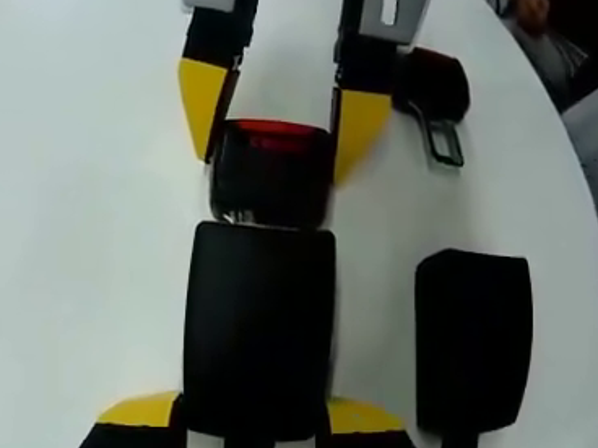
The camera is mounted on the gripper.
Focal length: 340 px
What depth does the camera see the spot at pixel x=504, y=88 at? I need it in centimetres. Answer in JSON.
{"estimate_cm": 23.0}
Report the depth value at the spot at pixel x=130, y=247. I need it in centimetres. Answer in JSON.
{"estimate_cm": 14.0}
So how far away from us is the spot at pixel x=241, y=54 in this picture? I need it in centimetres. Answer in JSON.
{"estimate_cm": 13.5}
